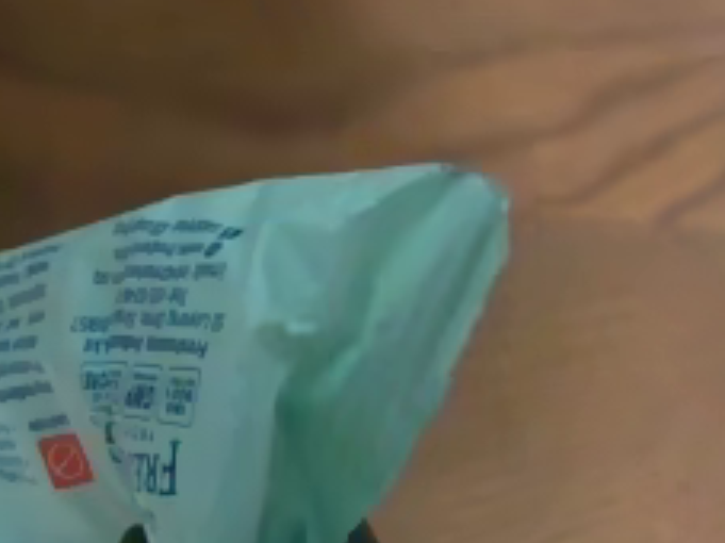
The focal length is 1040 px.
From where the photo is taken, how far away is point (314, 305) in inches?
3.15

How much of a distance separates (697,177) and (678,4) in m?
0.058

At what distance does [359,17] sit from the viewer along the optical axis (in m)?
0.241

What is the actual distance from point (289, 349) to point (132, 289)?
0.018 m

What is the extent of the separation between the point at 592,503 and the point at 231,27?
20.0 centimetres

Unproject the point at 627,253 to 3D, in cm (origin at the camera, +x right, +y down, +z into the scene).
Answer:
(8.0, -0.6, 33.5)

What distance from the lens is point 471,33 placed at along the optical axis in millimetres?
270

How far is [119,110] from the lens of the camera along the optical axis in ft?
0.645

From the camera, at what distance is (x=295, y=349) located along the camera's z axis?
79mm

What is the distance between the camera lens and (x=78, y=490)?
102mm

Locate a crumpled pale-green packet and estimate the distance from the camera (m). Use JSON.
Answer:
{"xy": [161, 413], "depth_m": 0.083}

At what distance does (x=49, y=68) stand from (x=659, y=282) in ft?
0.754

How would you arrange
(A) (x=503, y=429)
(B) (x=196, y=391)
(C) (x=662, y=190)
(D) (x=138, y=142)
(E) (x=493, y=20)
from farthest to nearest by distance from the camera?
1. (C) (x=662, y=190)
2. (A) (x=503, y=429)
3. (E) (x=493, y=20)
4. (D) (x=138, y=142)
5. (B) (x=196, y=391)

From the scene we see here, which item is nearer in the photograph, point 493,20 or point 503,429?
point 493,20

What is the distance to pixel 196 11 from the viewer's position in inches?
8.16

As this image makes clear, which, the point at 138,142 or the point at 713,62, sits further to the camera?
the point at 713,62

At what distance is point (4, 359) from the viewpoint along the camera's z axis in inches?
4.28

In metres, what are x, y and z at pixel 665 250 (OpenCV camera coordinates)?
(0.097, -0.007, 0.353)
